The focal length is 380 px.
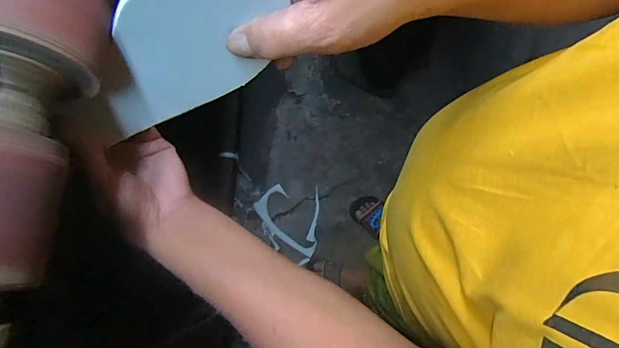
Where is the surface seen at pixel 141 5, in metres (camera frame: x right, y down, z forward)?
(-0.092, -0.092, 0.208)

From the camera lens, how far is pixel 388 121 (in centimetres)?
130.8

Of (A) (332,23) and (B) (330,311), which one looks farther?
(B) (330,311)

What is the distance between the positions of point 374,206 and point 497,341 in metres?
1.021

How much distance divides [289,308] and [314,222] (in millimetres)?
956

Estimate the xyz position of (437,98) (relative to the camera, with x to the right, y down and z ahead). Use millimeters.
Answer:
(433, -255, 1285)

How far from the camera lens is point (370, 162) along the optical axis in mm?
1310

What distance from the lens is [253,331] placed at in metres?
0.305

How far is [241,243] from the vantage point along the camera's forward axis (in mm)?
331

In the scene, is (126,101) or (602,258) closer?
(602,258)

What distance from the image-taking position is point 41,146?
0.613 ft

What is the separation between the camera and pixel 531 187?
0.250m

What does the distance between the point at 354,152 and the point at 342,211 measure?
0.205m

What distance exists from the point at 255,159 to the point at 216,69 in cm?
101.3

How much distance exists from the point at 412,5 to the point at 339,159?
1098 mm

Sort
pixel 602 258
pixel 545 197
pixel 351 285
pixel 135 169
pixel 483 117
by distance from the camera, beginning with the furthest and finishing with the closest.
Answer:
pixel 351 285
pixel 135 169
pixel 483 117
pixel 545 197
pixel 602 258

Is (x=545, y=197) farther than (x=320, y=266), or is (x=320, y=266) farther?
(x=320, y=266)

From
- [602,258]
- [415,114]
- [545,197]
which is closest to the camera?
[602,258]

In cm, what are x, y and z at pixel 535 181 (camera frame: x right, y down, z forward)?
(14.7, 0.5, 24.8)

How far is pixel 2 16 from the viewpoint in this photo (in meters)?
0.171

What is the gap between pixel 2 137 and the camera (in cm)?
17.3

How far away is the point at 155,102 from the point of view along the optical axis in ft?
0.908

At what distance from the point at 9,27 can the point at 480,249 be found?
0.306m
